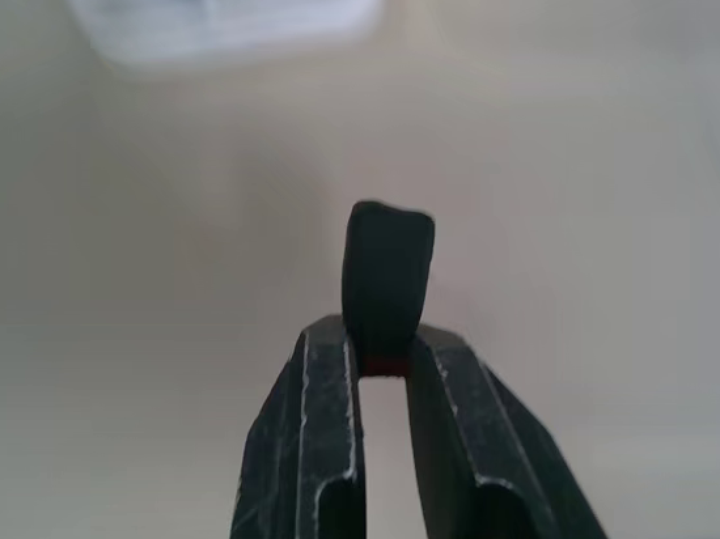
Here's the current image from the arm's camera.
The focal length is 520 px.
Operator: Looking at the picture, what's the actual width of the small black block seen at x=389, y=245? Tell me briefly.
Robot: About 14 mm, judging by the image.
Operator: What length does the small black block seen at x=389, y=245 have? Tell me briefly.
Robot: 27 mm or so.
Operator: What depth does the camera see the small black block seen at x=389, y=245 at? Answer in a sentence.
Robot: The camera is 88 mm from the small black block seen at x=389, y=245.
